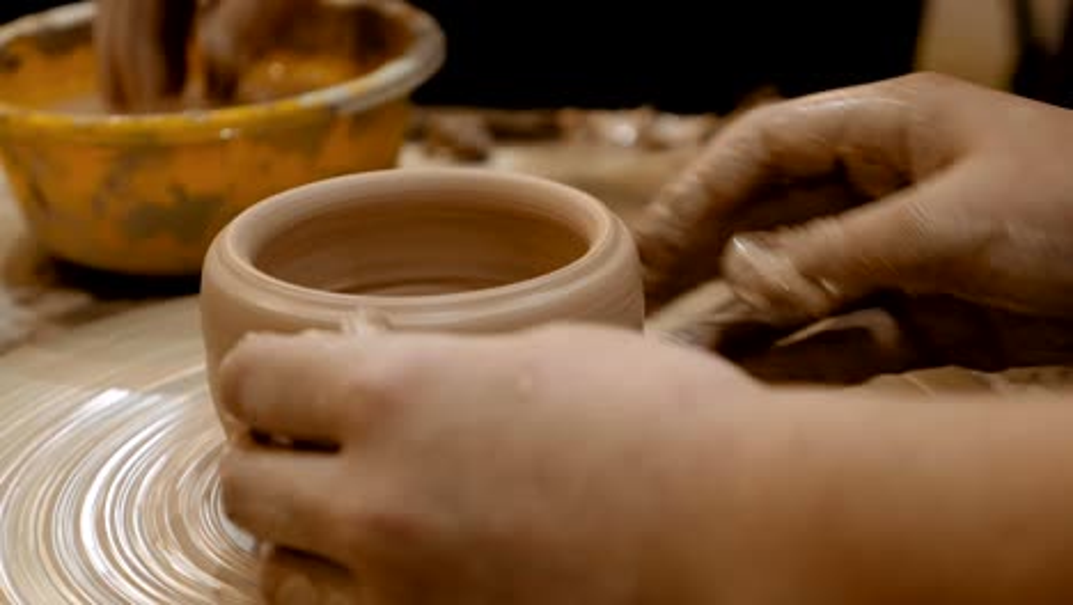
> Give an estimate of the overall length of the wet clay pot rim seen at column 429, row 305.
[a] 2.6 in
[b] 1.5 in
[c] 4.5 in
c
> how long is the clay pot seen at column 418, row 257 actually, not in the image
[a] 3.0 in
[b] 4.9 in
b
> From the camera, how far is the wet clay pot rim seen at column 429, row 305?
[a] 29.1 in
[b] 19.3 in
b
